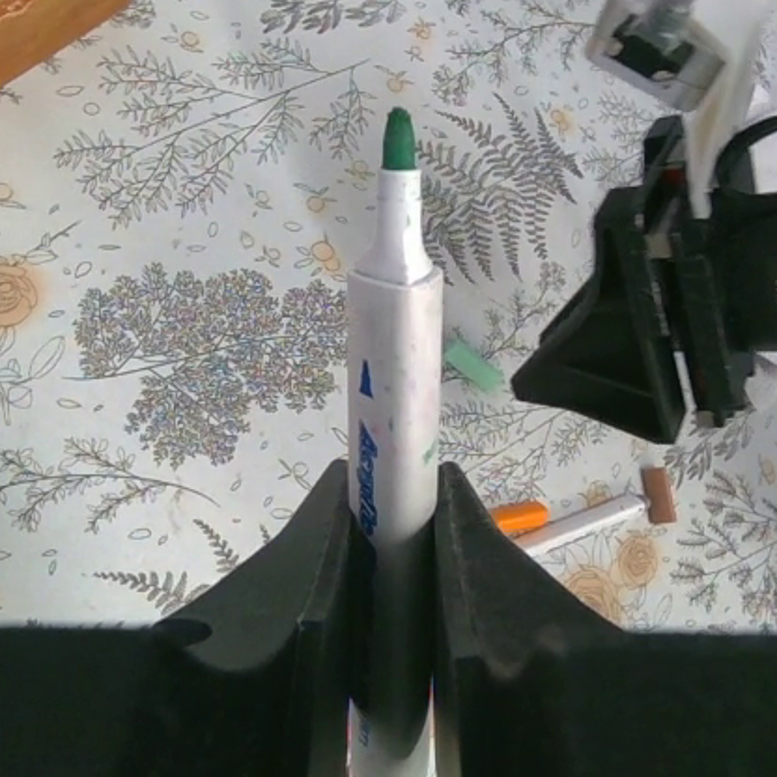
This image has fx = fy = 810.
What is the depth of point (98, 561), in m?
0.31
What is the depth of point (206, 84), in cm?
37.7
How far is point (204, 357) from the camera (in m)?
0.35
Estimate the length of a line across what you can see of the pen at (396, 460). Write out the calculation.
Real size ≈ 1.2 cm
Endpoints: (350, 460), (436, 460)
Apparent size = 436 − 350 = 86 px
